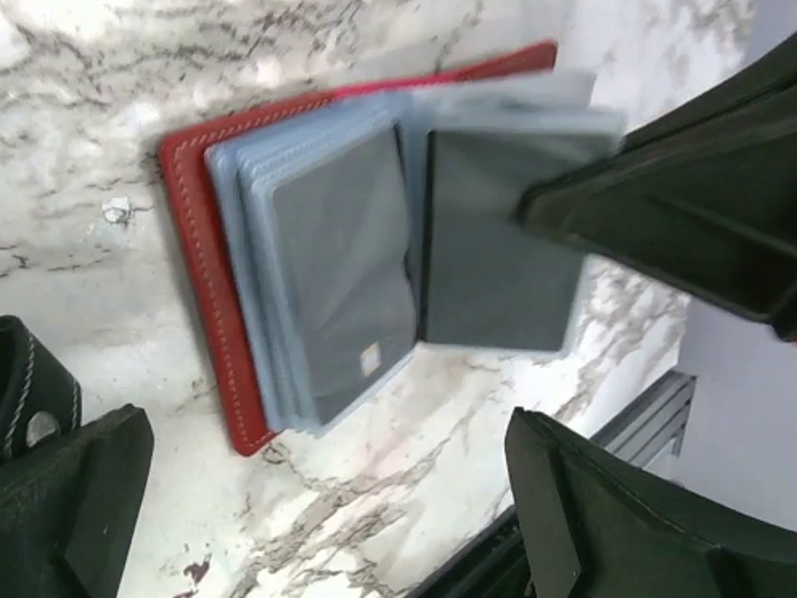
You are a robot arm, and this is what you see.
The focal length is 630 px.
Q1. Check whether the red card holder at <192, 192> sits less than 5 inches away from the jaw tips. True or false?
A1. True.

